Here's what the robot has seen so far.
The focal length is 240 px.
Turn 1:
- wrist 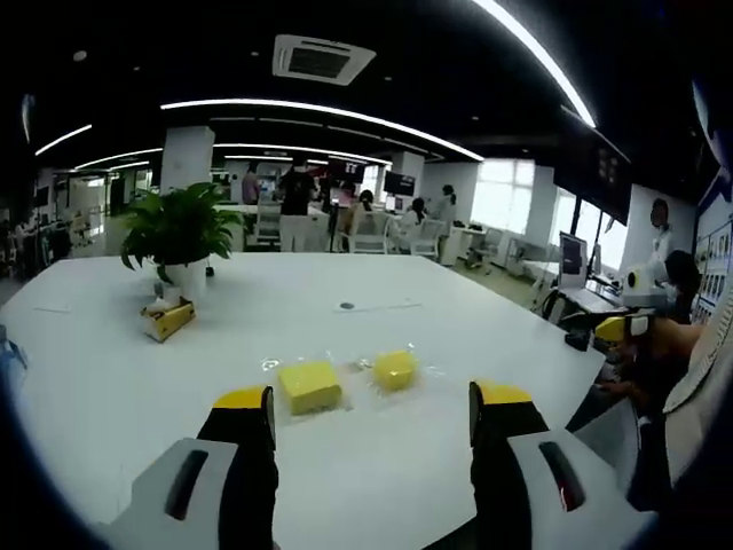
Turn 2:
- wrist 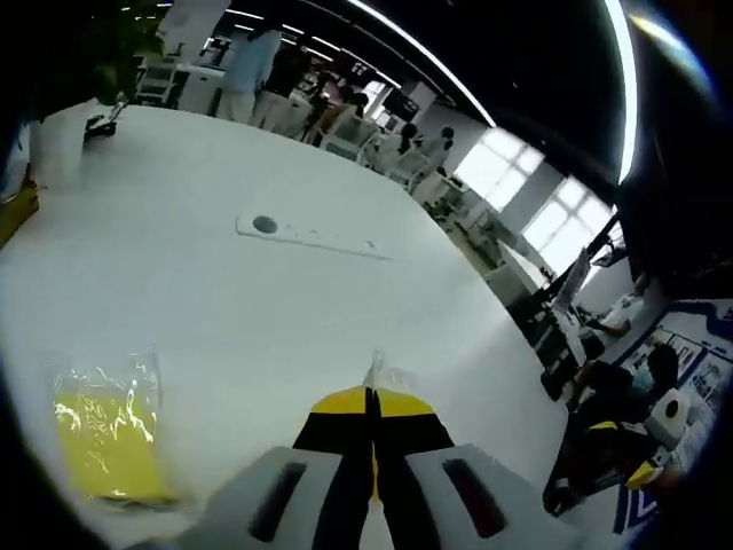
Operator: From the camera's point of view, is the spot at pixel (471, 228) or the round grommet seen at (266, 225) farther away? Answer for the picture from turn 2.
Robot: The spot at pixel (471, 228).
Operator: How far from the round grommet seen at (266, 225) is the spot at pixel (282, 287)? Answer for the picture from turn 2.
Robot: ~12cm.
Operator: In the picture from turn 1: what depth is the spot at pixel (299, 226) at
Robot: ~291cm.
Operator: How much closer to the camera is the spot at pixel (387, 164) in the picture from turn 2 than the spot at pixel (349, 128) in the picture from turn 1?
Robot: 230cm.
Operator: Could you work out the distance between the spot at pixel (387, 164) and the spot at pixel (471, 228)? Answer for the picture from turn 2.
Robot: ~280cm.
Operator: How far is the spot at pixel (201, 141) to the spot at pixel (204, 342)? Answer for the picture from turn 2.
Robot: ~52cm.
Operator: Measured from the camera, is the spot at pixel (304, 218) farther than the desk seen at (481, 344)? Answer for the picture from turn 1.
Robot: Yes.
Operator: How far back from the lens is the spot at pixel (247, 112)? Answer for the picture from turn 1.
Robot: ~375cm.
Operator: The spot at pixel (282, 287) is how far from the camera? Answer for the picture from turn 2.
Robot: ~28cm.
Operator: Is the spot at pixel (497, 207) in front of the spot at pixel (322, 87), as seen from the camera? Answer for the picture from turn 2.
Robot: No.
